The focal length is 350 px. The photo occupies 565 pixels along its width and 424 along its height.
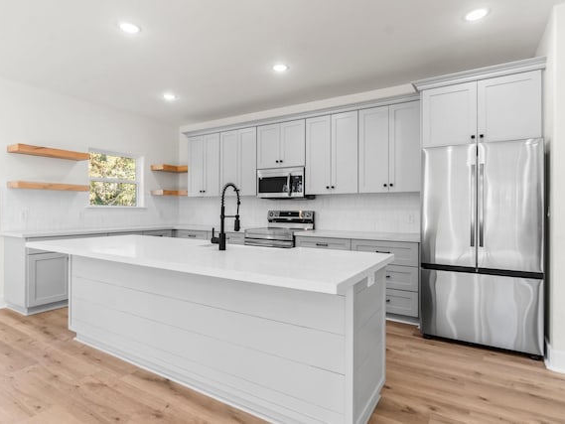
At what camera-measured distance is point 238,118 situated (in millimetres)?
5529

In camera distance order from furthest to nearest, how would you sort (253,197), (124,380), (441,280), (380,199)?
1. (253,197)
2. (380,199)
3. (441,280)
4. (124,380)

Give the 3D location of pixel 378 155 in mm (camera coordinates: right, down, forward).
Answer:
(1105, -648, 3955)

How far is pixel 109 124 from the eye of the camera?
5.04 metres

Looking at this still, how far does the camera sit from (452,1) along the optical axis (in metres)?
2.45

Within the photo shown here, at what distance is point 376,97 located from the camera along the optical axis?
4.28 metres

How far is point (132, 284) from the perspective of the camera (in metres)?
2.58

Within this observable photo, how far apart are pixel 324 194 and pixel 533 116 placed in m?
2.28

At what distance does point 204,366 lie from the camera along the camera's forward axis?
2186 mm

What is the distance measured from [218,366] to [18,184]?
3392 mm

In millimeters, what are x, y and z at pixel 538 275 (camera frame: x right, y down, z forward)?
(2013, 499, 2710)

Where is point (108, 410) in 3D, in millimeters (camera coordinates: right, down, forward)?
(-1011, 1156, 2011)

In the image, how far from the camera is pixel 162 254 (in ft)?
7.20

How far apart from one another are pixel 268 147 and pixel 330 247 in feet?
5.53

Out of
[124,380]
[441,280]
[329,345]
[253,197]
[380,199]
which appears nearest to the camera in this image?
[329,345]

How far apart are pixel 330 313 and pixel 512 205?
6.68 ft

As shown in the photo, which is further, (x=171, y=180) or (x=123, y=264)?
(x=171, y=180)

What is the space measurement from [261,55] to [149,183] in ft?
10.6

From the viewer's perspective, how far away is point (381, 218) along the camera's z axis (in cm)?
426

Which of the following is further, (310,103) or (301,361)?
(310,103)

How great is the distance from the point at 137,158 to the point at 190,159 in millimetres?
851

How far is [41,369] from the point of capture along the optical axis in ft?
8.25

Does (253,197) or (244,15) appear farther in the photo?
(253,197)
